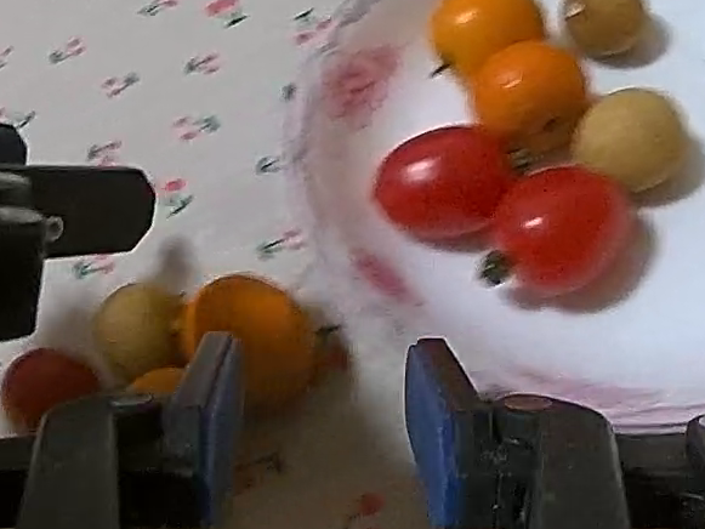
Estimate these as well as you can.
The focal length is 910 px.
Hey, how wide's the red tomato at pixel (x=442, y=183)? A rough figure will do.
3 cm
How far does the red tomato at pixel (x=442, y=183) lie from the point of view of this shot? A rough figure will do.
23 cm
